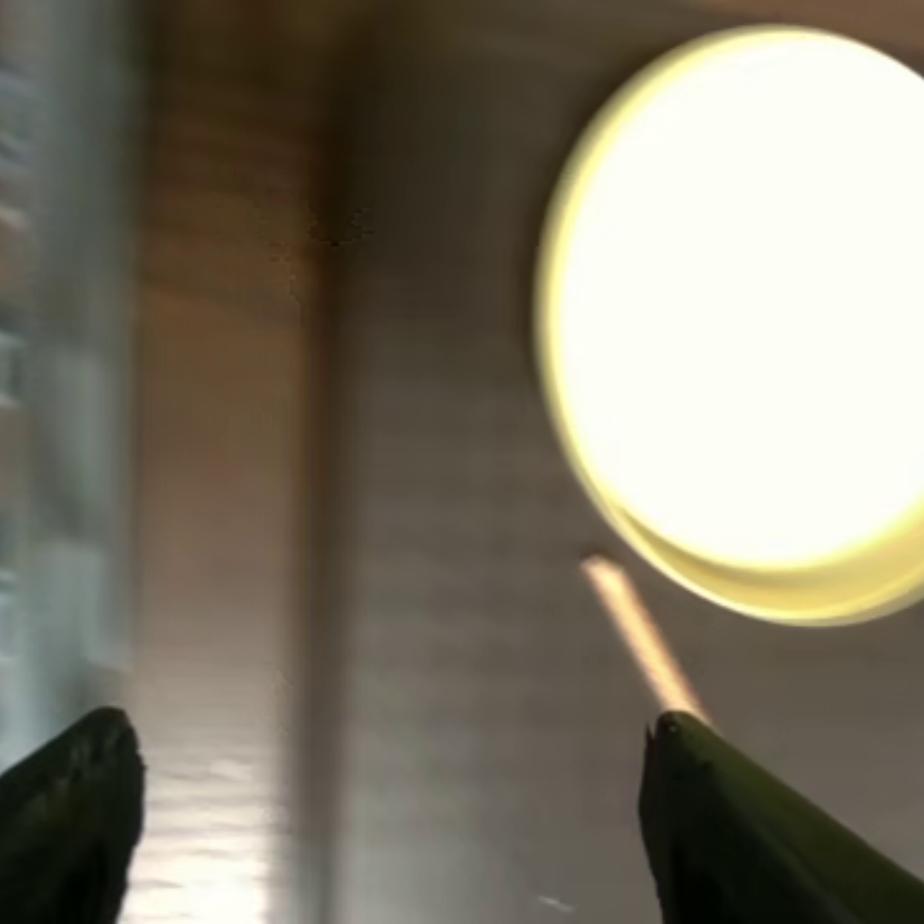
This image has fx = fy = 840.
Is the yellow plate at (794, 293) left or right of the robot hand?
right

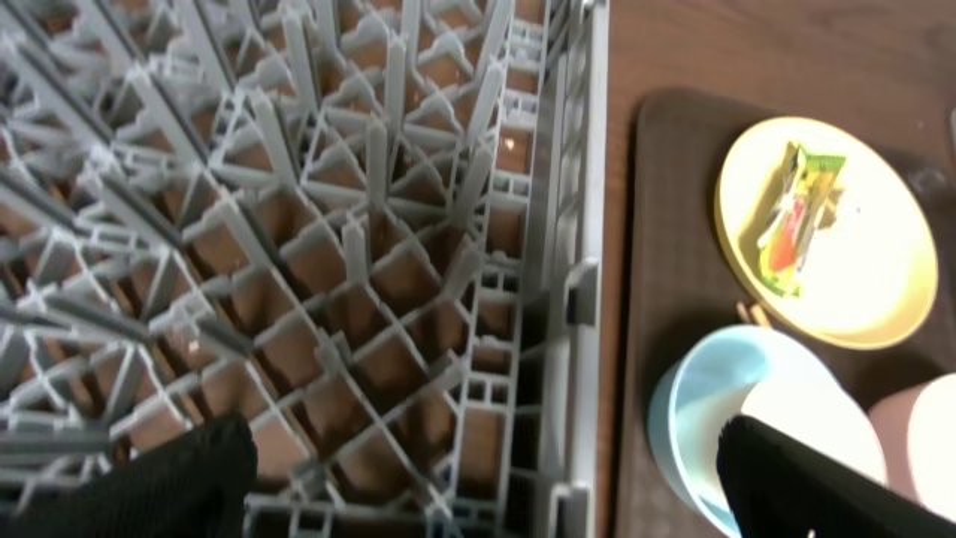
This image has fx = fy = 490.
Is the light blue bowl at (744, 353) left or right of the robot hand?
right

